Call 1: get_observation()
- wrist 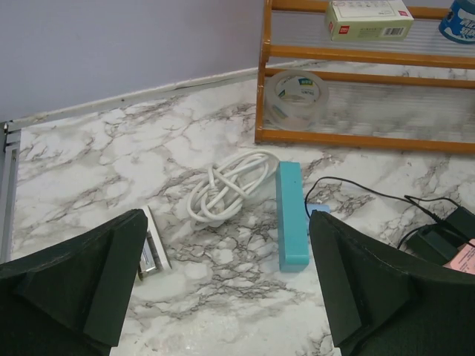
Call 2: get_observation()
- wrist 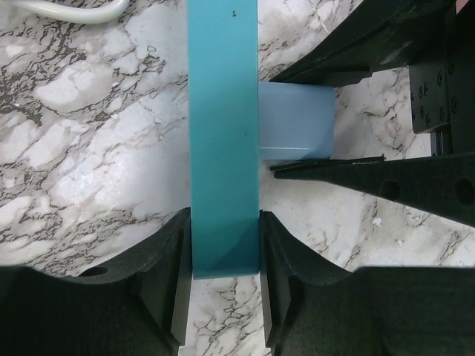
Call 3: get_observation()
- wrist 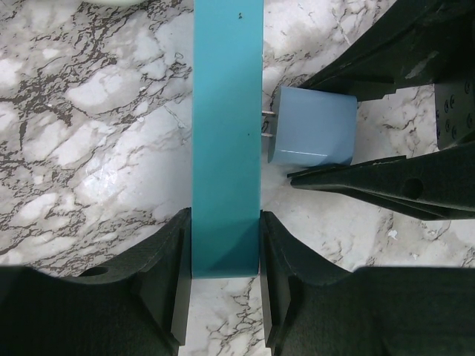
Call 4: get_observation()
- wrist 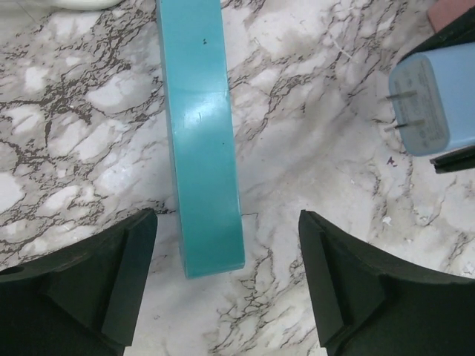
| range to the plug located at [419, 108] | 120 mm |
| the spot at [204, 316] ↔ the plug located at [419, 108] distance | 172 mm |
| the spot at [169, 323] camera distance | 187 mm |
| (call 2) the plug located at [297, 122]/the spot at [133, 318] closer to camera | The spot at [133, 318] |
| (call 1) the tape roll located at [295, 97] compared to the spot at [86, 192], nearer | The spot at [86, 192] |
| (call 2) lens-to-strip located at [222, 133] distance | 127 mm |
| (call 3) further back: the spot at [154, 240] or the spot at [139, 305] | The spot at [154, 240] |
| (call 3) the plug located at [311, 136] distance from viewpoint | 150 mm |
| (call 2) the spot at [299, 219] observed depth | 197 mm |
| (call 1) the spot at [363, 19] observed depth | 402 mm |
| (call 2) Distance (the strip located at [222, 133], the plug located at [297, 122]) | 45 mm |
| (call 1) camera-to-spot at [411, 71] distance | 632 mm |
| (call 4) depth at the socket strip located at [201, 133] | 144 mm |
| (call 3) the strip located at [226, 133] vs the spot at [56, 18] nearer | The strip located at [226, 133] |
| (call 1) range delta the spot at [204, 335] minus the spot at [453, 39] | -74 mm |
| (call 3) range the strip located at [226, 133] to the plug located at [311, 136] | 48 mm |
